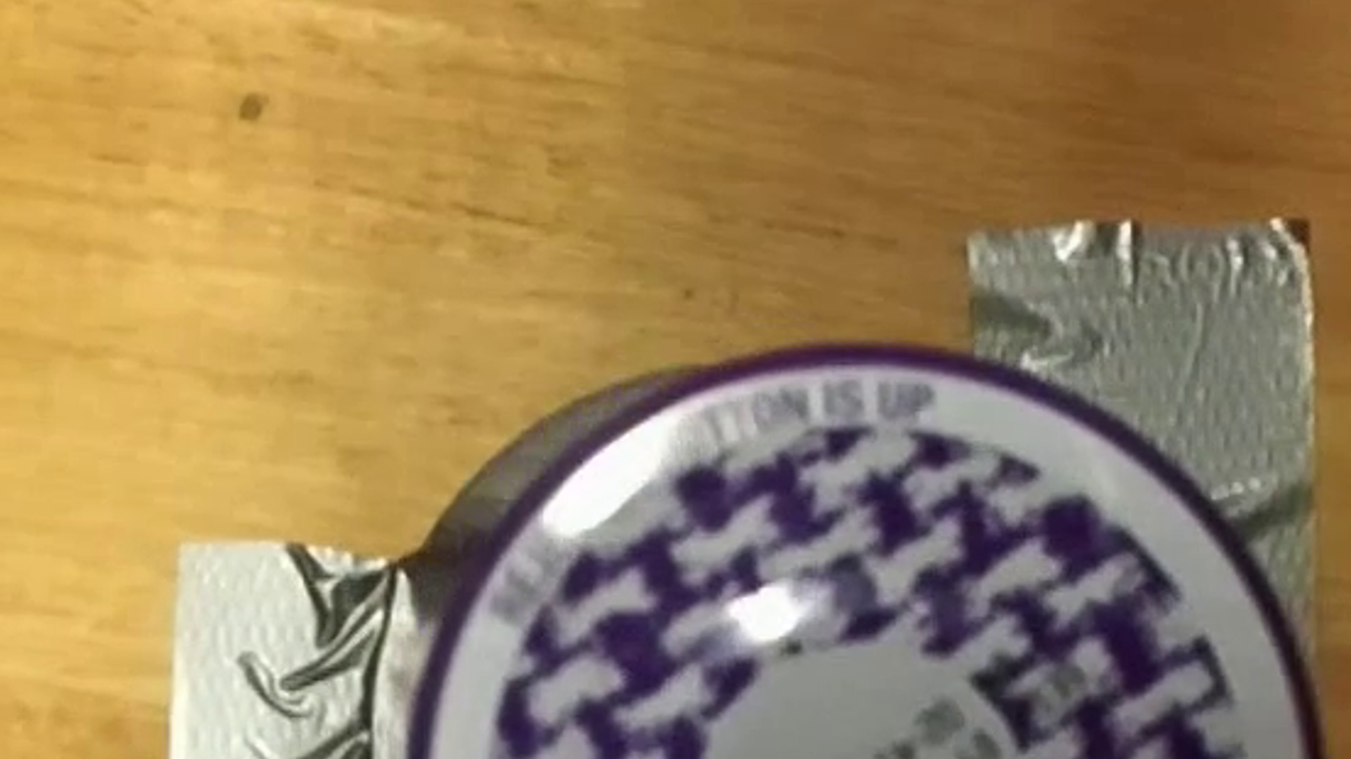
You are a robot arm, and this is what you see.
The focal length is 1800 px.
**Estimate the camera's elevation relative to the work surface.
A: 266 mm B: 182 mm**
A

